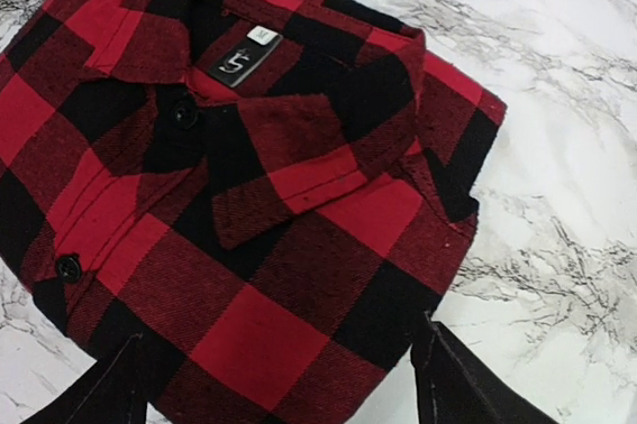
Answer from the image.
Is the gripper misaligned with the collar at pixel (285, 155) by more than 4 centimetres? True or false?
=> false
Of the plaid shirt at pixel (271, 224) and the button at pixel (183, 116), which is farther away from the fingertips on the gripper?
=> button
